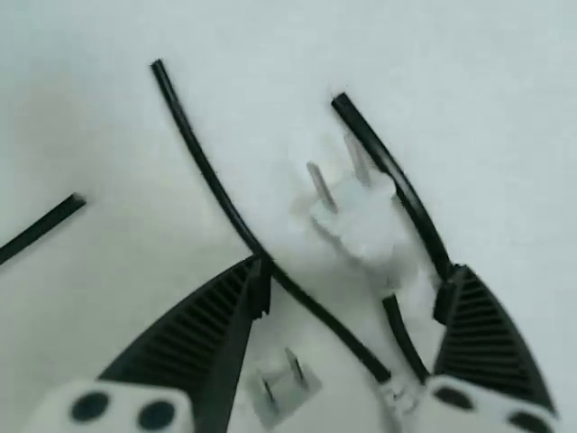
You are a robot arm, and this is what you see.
Find the distance between the spot at pixel (140, 220) and the camera. Report lengths in metres. Format: JSON
Answer:
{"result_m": 0.152}
Checking: how far is the spot at pixel (140, 220) from the spot at pixel (550, 338)? Report lengths in metres. Format: JSON
Answer:
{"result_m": 0.158}
what is distance of the spot at pixel (43, 304) to the camera
Report lengths in metres. Format: JSON
Answer:
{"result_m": 0.173}
What's the 3D distance the spot at pixel (43, 304) to the spot at pixel (95, 341)? Report lengths in metres. Format: JSON
Answer:
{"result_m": 0.026}
I'm checking: the spot at pixel (398, 169) further than 0.3 meters from the camera? Format: JSON
Answer:
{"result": false}
The spot at pixel (95, 341) and the spot at pixel (550, 338): which one is nearer to the camera? Format: JSON
Answer:
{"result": "spot at pixel (550, 338)"}
depth check: the spot at pixel (187, 325) beyond the spot at pixel (257, 412)? Format: JSON
Answer:
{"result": false}
Distance between the spot at pixel (257, 412) and the spot at pixel (187, 325) please
Report lengths in metres. Format: JSON
Answer:
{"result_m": 0.103}
